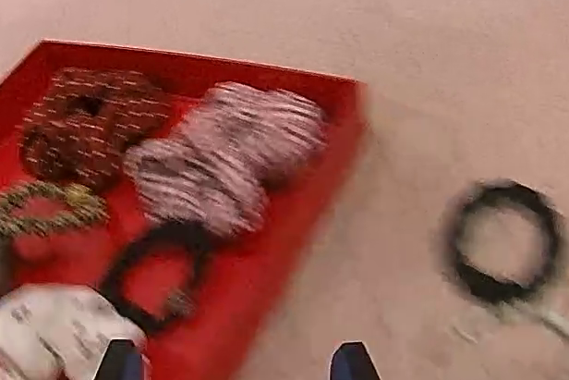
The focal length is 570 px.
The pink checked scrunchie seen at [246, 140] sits 25.8 centimeters from the camera.
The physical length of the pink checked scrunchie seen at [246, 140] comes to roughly 9.4 centimeters.
